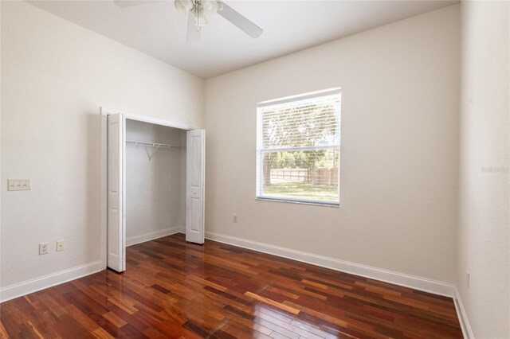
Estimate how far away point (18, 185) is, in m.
2.451
